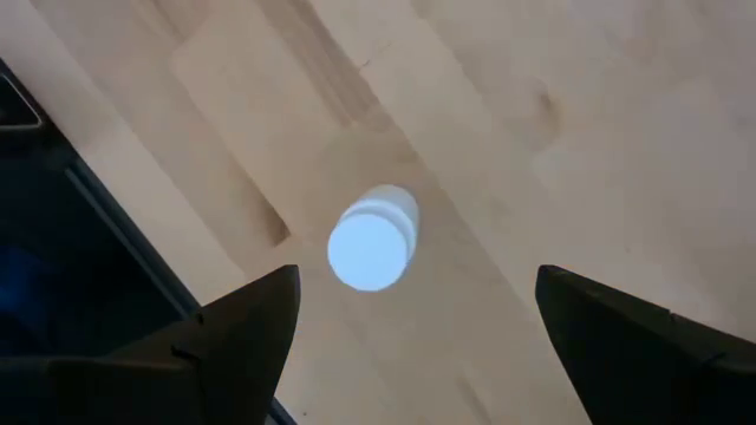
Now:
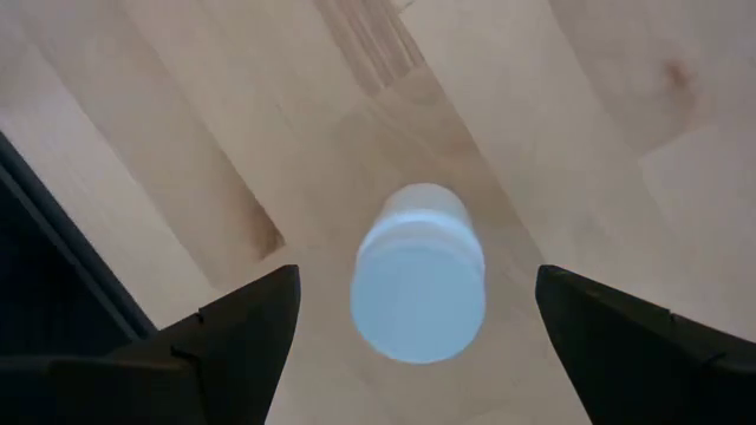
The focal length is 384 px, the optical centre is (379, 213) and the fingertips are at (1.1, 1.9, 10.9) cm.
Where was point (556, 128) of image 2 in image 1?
[472, 141]
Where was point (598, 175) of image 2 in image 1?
[504, 171]
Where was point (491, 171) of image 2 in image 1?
[431, 174]
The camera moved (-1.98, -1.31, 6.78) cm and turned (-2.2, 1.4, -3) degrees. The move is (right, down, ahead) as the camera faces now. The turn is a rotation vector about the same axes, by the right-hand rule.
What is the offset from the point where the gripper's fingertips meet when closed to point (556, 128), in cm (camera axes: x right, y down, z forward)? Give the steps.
Match in image 1: (472, 141)
Lens distortion: small
Corrected for the turn = (472, 141) rotated by (2.2, -1.4, 3) degrees = (467, 131)
Shift in x = 467 - 556 = -89 px
Pixels from centre = 467 - 379 = 88 px
Depth = (focal length * move right - pixels from centre * move ahead) / shift = (384 * (-1.98) - 88 * 6.78) / (-89) = (-760.32 - 596.64) / (-89) = -1356.96 / (-89) = 15.2 cm
Right of the camera = (x - centre x) * depth / focal length = (556 - 379) * 15.2 / 384 = 7.0 cm
Down from the camera = (y - centre y) * depth / focal length = (128 - 213) * 15.2 / 384 = -3.4 cm
From the fingertips = (right, down, depth) - fingertips = (7.0, -3.4, 15.2) - (1.1, 1.9, 10.9) = (5.9, -5.3, 4.3) cm
Would the fingertips close on that exact spot? no
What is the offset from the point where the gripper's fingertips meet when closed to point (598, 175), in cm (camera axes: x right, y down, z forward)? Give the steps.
Match in image 1: (504, 171)
Lens distortion: small
Corrected for the turn = (504, 171) rotated by (2.2, -1.4, 3) degrees = (497, 163)
Shift in x = 497 - 598 = -101 px
Pixels from centre = 497 - 379 = 118 px
Depth = (focal length * move right - pixels from centre * move ahead) / shift = (384 * (-1.98) - 118 * 6.78) / (-101) = (-760.32 - 800.04) / (-101) = -1560.36 / (-101) = 15.4 cm
Right of the camera = (x - centre x) * depth / focal length = (598 - 379) * 15.4 / 384 = 8.8 cm
Down from the camera = (y - centre y) * depth / focal length = (175 - 213) * 15.4 / 384 = -1.5 cm
From the fingertips = (right, down, depth) - fingertips = (8.8, -1.5, 15.4) - (1.1, 1.9, 10.9) = (7.7, -3.4, 4.5) cm
Would the fingertips close on that exact spot? no
